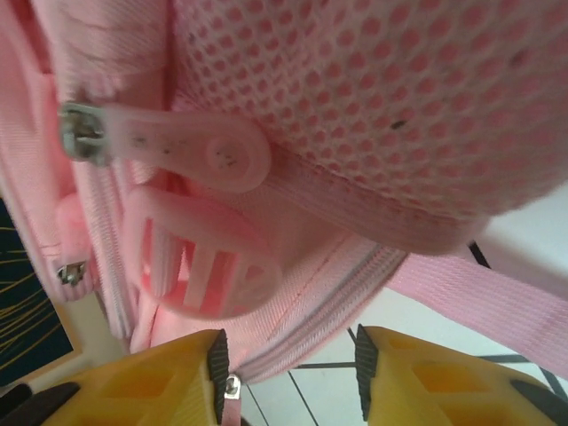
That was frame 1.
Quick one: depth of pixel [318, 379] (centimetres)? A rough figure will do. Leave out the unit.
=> 27
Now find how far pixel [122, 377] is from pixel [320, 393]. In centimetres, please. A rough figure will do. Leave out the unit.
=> 24
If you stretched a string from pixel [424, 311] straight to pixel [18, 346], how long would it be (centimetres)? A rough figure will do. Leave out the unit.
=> 66
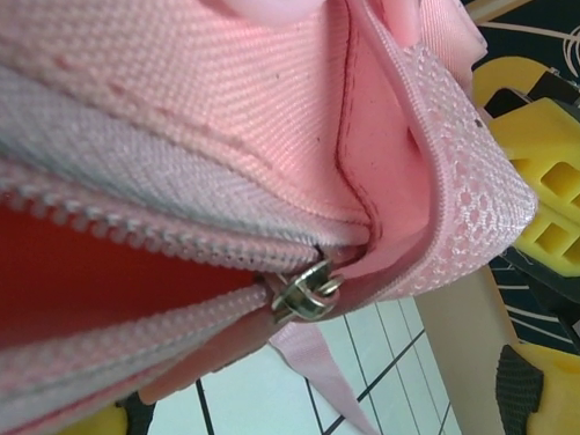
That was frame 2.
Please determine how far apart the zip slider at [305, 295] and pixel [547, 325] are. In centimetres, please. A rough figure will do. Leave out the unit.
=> 70
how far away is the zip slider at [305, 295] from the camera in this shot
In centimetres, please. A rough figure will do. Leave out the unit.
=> 6
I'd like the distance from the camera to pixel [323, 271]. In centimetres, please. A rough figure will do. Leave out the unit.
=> 7
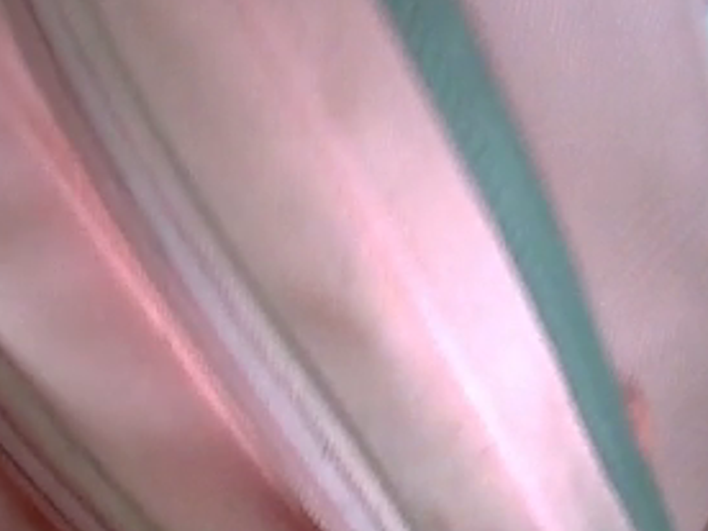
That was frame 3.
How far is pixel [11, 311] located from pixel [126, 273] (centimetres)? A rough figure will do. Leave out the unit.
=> 2
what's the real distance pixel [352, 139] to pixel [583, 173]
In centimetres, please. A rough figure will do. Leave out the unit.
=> 7
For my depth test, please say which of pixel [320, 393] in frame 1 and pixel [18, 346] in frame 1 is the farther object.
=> pixel [18, 346] in frame 1
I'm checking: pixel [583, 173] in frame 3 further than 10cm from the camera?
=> Yes.
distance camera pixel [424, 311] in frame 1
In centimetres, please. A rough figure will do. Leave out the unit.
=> 17
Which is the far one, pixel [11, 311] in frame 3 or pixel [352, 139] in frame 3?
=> pixel [352, 139] in frame 3
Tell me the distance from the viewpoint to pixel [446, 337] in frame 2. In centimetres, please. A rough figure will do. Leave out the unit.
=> 69
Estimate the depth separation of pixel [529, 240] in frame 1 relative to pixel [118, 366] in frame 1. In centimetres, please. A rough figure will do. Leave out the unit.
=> 6
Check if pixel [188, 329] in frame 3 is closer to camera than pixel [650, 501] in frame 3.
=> Yes.
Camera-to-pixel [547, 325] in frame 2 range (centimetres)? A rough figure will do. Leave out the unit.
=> 64
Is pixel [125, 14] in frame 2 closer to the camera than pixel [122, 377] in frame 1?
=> Yes.
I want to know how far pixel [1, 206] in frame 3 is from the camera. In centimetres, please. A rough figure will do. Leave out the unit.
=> 14
